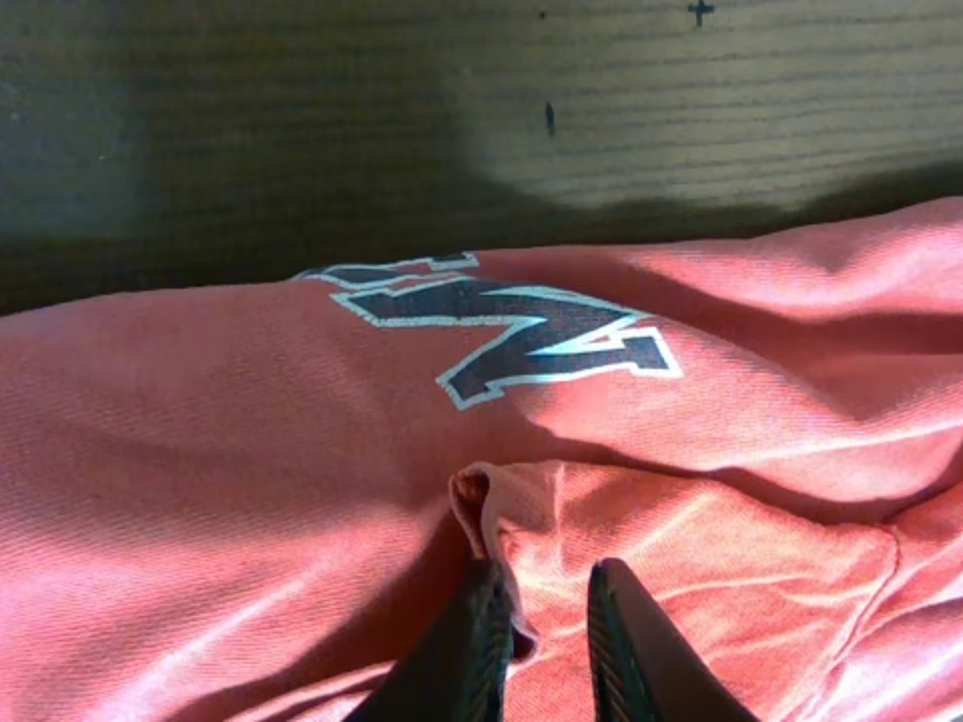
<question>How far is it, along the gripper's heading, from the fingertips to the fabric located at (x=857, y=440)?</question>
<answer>0.046 m</answer>
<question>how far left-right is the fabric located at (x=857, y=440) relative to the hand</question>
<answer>Right: 0.067 m</answer>
